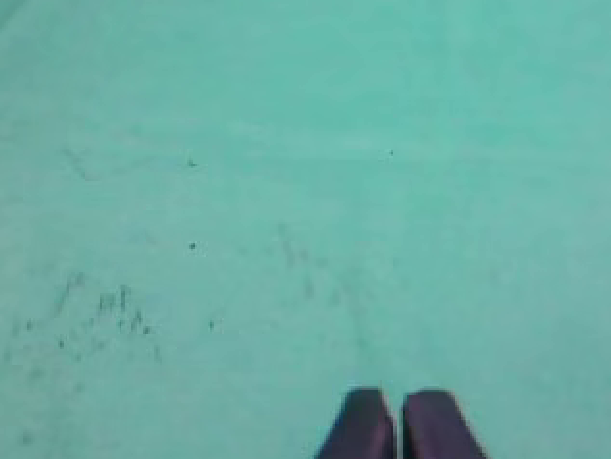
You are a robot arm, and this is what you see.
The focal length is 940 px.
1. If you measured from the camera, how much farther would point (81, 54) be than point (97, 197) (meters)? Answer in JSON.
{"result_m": 0.094}
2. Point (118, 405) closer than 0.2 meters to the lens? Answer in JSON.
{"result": false}
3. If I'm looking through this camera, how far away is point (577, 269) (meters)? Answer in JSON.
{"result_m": 0.335}
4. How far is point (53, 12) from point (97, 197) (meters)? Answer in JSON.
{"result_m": 0.181}
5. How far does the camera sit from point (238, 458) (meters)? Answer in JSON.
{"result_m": 0.291}
